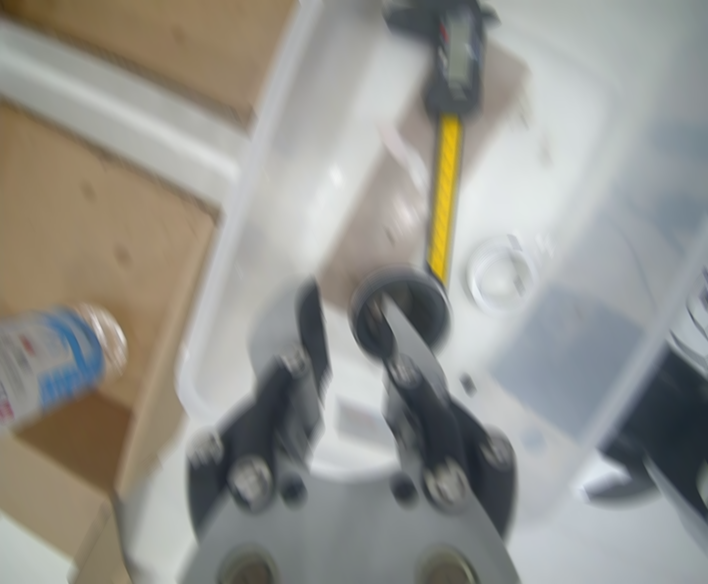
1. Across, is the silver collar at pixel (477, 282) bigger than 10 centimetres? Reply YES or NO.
NO
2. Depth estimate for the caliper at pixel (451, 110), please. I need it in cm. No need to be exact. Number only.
16
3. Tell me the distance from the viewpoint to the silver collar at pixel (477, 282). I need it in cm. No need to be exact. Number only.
19
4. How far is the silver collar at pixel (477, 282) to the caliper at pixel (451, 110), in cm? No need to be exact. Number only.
11
